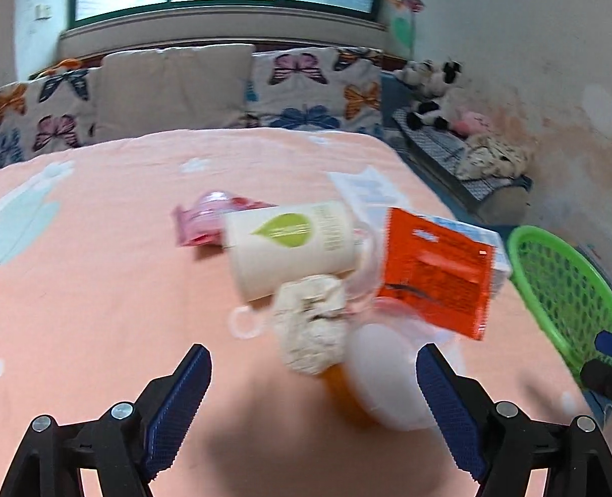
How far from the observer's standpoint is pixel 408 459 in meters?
0.154

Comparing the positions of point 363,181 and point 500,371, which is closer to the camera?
point 500,371

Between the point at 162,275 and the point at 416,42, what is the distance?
1.773 m

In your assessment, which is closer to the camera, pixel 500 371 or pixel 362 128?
pixel 500 371

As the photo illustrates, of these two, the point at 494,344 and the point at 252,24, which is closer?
the point at 494,344

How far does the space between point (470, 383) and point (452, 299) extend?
166 millimetres

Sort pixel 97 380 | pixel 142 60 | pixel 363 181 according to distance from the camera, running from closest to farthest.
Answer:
pixel 97 380 → pixel 363 181 → pixel 142 60

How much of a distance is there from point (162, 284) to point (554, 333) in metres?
0.372

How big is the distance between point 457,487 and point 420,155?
4.277ft

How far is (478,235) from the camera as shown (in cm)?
27.8

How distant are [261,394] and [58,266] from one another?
0.237 meters

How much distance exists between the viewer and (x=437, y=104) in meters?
1.153

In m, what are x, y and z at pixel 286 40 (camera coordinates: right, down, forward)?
(-0.120, -1.263, 1.578)

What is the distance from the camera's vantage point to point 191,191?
35.1cm

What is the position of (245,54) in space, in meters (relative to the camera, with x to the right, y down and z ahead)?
(-0.217, -0.703, 0.952)

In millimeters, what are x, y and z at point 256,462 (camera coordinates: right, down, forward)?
(-29, 122, 146)

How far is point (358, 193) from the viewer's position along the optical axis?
1.286 ft

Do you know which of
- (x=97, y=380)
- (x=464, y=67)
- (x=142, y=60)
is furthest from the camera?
(x=464, y=67)

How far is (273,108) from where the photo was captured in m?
1.049

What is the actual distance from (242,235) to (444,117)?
4.049 ft

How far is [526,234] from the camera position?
364 mm

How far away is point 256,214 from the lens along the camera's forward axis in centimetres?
19.9

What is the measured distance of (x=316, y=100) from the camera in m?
1.071
